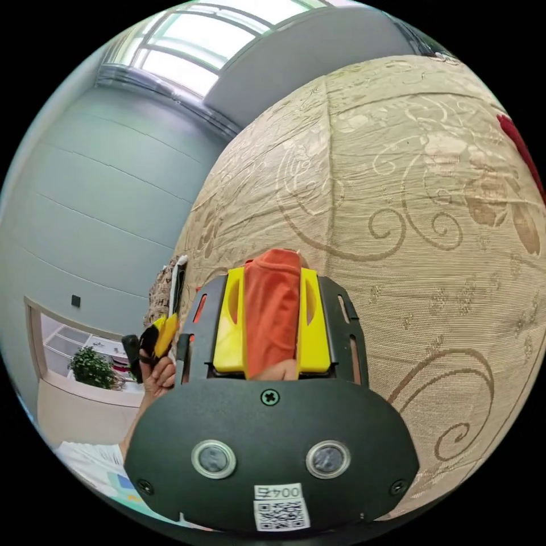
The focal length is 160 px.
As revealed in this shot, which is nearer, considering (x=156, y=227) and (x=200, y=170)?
(x=156, y=227)

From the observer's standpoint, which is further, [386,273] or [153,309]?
[153,309]

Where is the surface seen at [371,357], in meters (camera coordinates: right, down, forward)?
(0.124, 0.102, 0.170)

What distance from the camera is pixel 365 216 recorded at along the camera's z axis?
227mm

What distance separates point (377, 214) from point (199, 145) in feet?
9.89

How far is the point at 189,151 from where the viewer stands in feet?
5.93

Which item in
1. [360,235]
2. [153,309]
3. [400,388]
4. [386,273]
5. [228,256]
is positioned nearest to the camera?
[400,388]

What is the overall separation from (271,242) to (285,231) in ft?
0.15

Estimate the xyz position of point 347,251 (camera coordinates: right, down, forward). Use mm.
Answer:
(114, -43, 236)

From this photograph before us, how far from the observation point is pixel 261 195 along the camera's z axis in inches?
18.37

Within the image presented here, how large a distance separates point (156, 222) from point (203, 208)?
1.30 metres

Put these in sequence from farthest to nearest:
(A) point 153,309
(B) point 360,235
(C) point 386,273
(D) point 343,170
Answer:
(A) point 153,309 > (D) point 343,170 > (B) point 360,235 > (C) point 386,273

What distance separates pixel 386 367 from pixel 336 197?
0.29 meters

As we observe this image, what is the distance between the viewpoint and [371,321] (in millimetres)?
185

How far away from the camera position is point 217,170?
1146 mm

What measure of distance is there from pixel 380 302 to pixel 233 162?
114.7 centimetres

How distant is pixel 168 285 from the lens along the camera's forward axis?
79.7 centimetres

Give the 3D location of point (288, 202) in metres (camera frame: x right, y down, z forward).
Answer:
(0.032, -0.190, 0.371)

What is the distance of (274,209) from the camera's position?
15.82 inches

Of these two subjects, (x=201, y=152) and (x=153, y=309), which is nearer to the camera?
(x=153, y=309)

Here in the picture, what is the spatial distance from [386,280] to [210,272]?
0.56m

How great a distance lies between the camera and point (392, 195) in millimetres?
199

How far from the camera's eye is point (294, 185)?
0.37 meters
